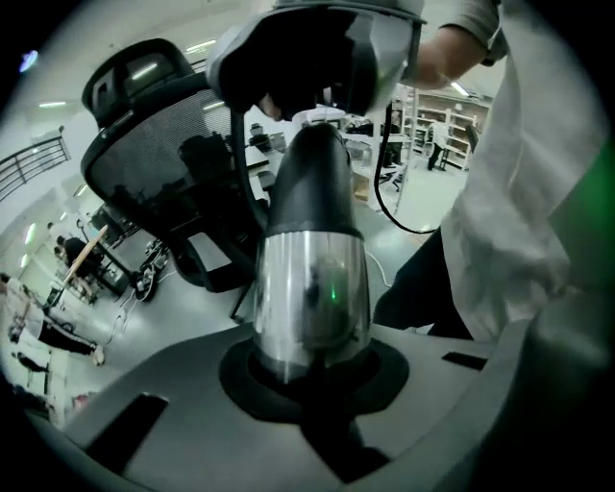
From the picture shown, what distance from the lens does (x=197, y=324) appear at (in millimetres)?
875

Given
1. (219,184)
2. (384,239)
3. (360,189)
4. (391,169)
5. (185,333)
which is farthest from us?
(360,189)

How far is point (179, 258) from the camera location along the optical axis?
48.2cm

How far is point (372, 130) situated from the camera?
4.018 ft

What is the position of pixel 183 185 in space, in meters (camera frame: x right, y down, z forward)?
(-0.327, -0.154, 0.303)

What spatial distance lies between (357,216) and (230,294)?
56.58 inches

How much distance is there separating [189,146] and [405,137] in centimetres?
196.8

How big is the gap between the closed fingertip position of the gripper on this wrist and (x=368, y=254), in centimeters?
114.6

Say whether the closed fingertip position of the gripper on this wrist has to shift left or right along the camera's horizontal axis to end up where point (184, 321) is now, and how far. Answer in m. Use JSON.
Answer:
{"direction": "left", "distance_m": 0.997}

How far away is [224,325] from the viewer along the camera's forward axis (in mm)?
869

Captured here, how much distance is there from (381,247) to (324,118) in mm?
2013

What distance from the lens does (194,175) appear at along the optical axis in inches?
11.84

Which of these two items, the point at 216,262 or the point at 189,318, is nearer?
the point at 216,262

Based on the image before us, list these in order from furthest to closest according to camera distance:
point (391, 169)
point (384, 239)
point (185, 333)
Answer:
point (391, 169)
point (384, 239)
point (185, 333)

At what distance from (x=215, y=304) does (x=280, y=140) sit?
658.1 centimetres

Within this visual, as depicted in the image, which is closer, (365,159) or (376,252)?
(376,252)

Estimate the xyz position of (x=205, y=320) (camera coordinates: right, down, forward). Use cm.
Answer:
(-76.7, 58.3, 89.8)

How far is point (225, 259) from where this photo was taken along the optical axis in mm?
495

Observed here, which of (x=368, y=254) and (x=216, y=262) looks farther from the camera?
(x=368, y=254)

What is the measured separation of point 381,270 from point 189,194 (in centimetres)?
117.5

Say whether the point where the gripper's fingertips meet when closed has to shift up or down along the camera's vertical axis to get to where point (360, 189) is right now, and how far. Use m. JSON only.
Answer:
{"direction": "up", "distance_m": 0.814}

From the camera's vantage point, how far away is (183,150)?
24.2cm

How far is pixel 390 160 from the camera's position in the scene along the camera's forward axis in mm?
1543

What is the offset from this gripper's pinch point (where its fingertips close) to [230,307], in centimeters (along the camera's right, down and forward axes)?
(-57.9, 42.2, 85.9)

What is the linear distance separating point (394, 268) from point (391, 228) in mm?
496

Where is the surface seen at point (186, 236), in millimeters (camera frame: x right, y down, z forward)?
(-379, -22, 386)

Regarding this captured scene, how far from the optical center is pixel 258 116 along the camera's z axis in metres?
4.49
